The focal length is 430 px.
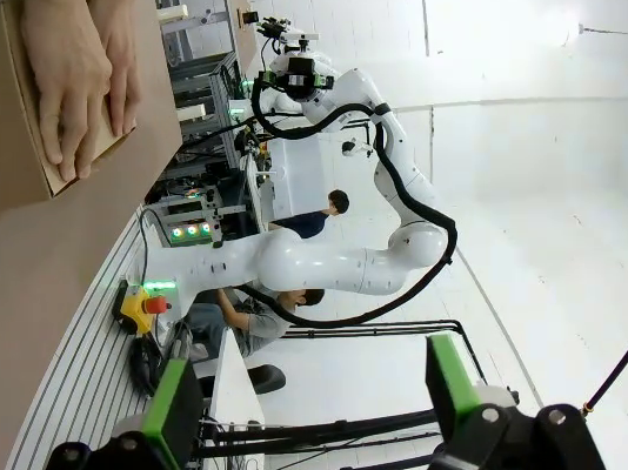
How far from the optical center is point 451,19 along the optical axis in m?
3.511

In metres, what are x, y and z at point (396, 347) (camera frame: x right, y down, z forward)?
(0.601, 0.810, 2.971)

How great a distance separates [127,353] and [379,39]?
360.7cm

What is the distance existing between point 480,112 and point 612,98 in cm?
174.5

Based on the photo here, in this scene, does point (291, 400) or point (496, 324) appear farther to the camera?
point (496, 324)

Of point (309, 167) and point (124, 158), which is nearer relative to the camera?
point (124, 158)

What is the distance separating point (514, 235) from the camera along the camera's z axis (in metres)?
3.956

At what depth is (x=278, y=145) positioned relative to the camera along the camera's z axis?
264.6 centimetres

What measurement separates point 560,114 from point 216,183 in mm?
3692

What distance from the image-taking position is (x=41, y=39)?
261 mm

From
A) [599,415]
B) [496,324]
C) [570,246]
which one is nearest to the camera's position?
[599,415]

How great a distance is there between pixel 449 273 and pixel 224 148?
2260mm

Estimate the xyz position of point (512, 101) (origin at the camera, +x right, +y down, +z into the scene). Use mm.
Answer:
(2047, -1370, 3929)

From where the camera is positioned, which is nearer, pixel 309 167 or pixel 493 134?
pixel 309 167

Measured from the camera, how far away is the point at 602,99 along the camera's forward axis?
3869 mm

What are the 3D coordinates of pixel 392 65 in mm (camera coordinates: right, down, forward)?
(741, -1594, 3750)

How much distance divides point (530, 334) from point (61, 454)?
3378 mm

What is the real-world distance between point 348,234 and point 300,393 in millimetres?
1813

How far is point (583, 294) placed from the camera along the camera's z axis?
124.45 inches

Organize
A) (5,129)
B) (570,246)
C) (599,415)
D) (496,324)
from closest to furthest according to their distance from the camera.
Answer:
(5,129)
(599,415)
(496,324)
(570,246)

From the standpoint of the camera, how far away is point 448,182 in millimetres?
4448

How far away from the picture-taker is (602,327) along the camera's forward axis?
111.31 inches

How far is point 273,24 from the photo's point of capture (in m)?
2.448
